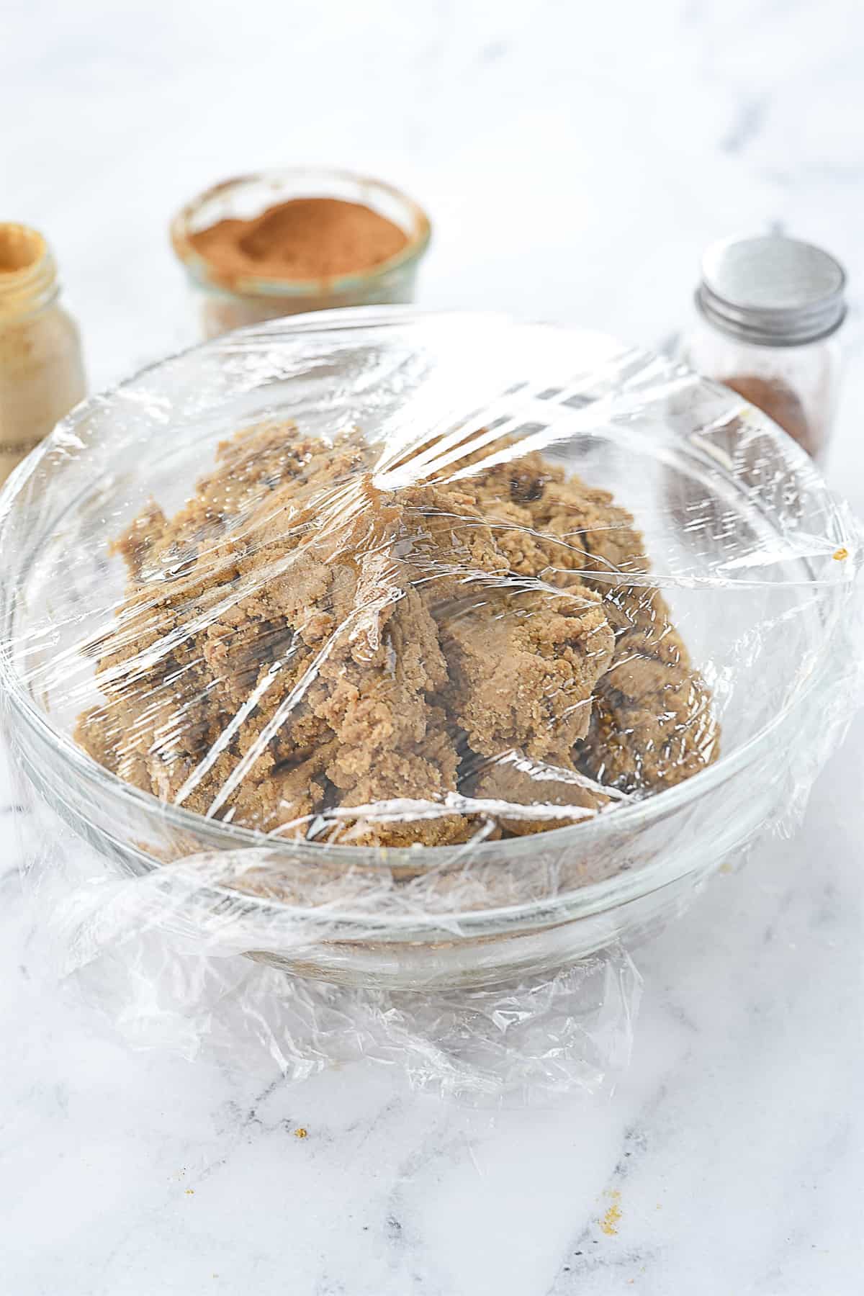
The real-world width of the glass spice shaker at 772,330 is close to 5.4 cm.
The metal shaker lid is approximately 4.6 cm in width.
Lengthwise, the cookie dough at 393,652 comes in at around 15.0 cm.
